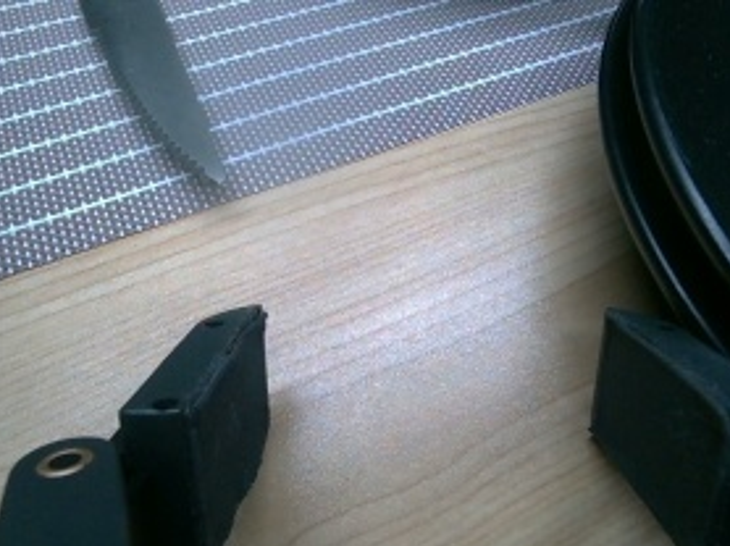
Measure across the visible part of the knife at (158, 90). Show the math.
True size ≈ 1.6 cm
Edge pixels: (132, 102), (188, 78)
Apparent size = √((188 − 132)² + (102 − 78)²) = 61 px
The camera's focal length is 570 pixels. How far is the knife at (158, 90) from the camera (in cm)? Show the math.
Depth = focal length × true size ÷ apparent size = 570 × 1.6 ÷ 61 = 15.0 cm
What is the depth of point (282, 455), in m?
0.10
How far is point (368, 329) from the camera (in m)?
0.12
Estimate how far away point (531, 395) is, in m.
0.11
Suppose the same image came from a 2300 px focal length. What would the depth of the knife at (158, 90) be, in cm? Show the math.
Depth = focal length × true size ÷ apparent size = 2300 × 1.6 ÷ 61 = 60.3 cm
